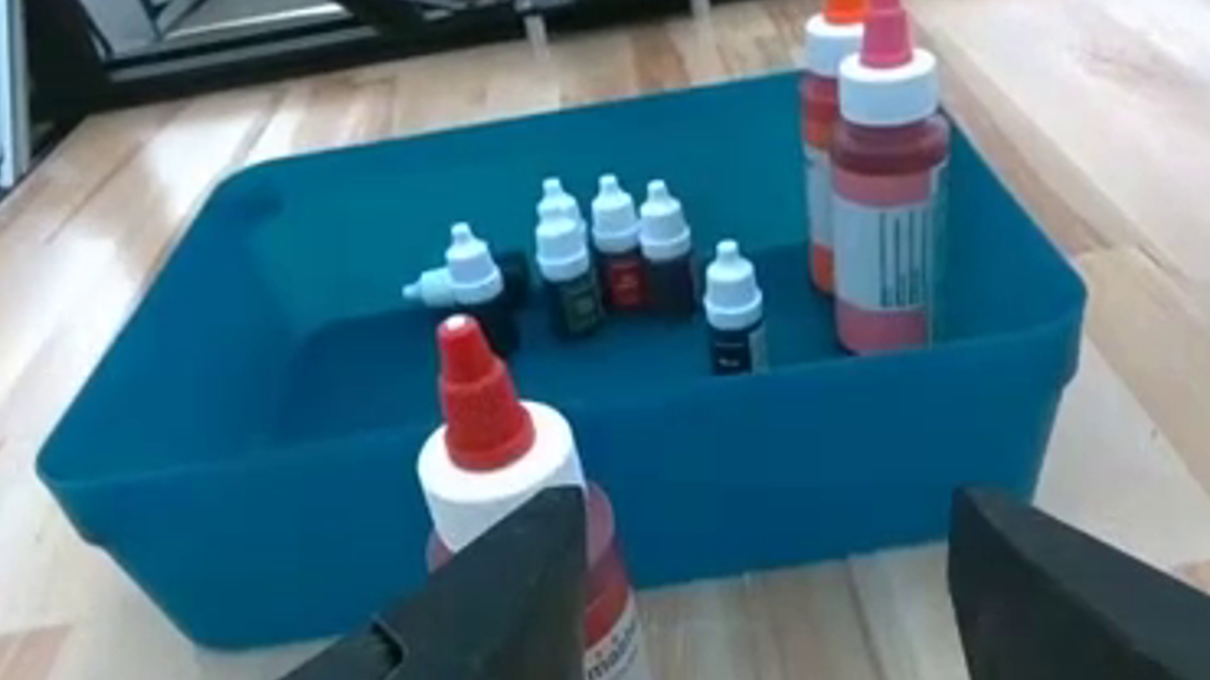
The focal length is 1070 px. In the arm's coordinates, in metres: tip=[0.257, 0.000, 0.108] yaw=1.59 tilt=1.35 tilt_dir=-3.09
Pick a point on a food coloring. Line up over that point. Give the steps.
Food coloring: at (887, 191)
Where the gripper would land: below the picture
Error right in the picture ≈ 0.046 m
Error up in the picture ≈ 0.200 m
Picture right, in the arm's axes = (cos(yaw), sin(yaw)) = (cos(1.59), sin(1.59)) = (-0.019, 1.000)
Picture up, in the arm's axes = (-sin(yaw), cos(yaw)) = (-1.000, -0.019)
Move = error right × picture right + error up × picture up = 0.046 × (-0.019, 1.000) + 0.200 × (-1.000, -0.019) = (-0.201, 0.042) m
Goal = tip + move = (0.257, 0.000) + (-0.201, 0.042) = (0.056, 0.042) m
Distance to move = √((-0.201)² + 0.042²) = 0.205 m
Lined up before moving (within 0.02 m)? 0.205 ≥ 0.02, so no
